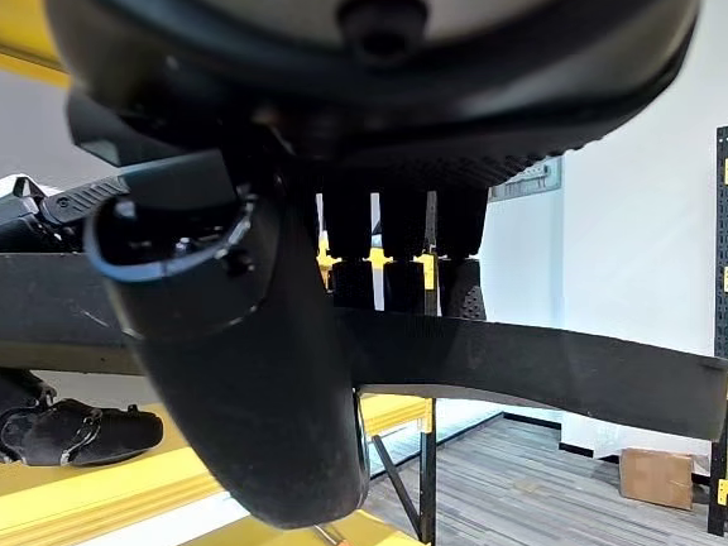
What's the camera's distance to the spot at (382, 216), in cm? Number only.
11.8
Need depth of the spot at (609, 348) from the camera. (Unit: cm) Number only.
9.0
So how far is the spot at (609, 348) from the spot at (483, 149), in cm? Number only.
6.2
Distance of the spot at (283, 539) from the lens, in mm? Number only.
1001
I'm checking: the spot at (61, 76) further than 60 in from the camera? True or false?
false
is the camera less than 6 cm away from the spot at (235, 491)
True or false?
false
